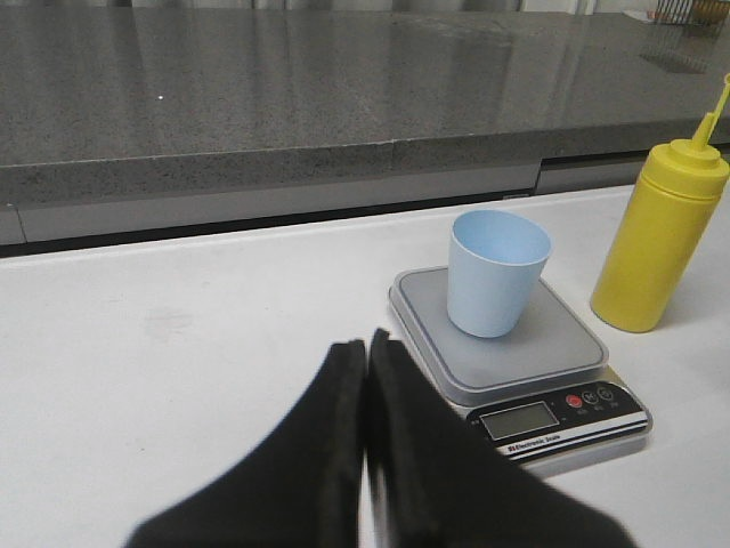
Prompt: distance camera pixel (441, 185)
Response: Somewhere near 685 mm.

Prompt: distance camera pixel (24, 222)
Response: Somewhere near 532 mm.

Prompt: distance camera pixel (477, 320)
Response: Somewhere near 436 mm.

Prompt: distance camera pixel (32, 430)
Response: Somewhere near 388 mm.

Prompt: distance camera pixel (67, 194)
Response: Somewhere near 520 mm.

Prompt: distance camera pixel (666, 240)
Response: Somewhere near 462 mm.

